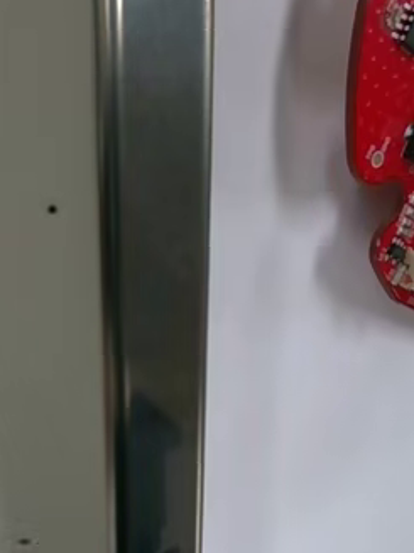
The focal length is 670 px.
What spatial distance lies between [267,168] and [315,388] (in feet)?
0.153

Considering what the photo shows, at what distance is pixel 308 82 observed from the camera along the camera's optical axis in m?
0.124

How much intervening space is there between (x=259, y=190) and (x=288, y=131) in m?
0.011

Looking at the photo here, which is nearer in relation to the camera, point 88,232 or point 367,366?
point 88,232

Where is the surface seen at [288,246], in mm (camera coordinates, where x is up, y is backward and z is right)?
(5, -129, 15)

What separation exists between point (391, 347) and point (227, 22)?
0.240ft

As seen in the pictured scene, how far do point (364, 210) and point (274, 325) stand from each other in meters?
0.028

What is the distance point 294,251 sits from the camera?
0.427 feet

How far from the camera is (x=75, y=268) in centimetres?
11.5

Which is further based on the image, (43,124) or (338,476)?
(338,476)

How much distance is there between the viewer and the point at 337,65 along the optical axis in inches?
4.94

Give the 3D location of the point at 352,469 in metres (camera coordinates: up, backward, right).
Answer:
(-0.043, -0.148, 0.033)

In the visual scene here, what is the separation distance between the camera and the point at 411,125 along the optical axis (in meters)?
0.131

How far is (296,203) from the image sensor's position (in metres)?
0.128

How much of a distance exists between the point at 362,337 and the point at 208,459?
0.041 metres

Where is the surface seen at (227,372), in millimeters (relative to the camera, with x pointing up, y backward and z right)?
(-19, -131, 4)

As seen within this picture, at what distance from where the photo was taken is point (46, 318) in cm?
11.5

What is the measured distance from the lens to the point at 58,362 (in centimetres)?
11.8

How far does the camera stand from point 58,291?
0.115 meters
